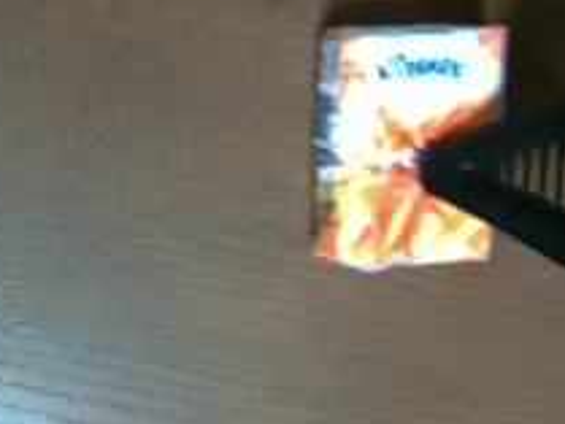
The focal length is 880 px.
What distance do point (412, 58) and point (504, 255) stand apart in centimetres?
9.6

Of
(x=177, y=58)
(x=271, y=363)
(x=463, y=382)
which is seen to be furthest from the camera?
(x=463, y=382)

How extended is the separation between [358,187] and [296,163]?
0.029 metres

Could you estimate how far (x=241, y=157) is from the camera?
292 millimetres

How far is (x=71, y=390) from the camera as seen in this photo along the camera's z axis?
0.287 meters

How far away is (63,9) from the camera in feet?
0.857

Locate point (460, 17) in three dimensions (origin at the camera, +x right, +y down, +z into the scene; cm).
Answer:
(5.8, -6.5, 30.9)

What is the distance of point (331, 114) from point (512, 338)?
0.124 meters

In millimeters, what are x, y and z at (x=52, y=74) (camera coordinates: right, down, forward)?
(-71, -43, 264)

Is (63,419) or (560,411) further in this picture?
(560,411)

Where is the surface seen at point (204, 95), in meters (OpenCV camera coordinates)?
(-0.026, -0.037, 0.282)

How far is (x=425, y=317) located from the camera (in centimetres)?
32.9

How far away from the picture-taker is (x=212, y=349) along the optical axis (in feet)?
0.992

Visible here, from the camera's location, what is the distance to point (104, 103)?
271mm

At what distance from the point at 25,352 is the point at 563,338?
20.3 centimetres

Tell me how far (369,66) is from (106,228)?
96mm

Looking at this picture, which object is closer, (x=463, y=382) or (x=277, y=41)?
(x=277, y=41)

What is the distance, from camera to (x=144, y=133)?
278mm

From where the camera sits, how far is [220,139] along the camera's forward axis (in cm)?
28.8

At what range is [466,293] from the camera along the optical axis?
333 millimetres

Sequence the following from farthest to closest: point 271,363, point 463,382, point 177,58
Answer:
point 463,382 → point 271,363 → point 177,58
